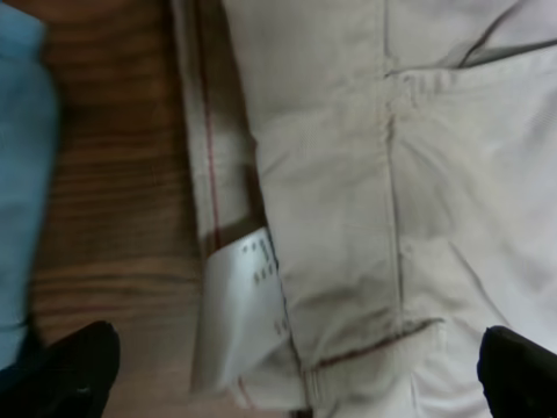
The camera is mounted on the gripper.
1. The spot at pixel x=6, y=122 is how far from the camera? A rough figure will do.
Approx. 13cm
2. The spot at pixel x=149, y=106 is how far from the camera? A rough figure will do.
Approx. 14cm
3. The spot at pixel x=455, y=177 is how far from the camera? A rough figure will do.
Approx. 17cm
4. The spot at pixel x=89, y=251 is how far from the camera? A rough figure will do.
Approx. 15cm
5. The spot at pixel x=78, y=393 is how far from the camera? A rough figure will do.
Approx. 8cm
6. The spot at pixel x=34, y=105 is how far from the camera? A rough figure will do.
Approx. 13cm
